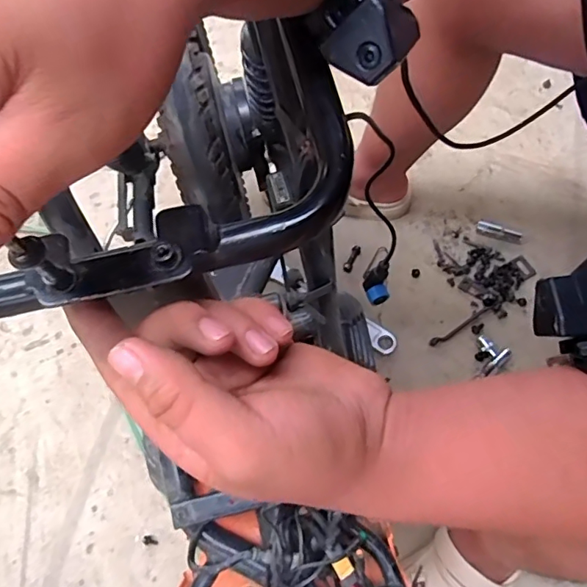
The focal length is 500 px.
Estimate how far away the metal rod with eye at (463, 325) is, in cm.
84.6
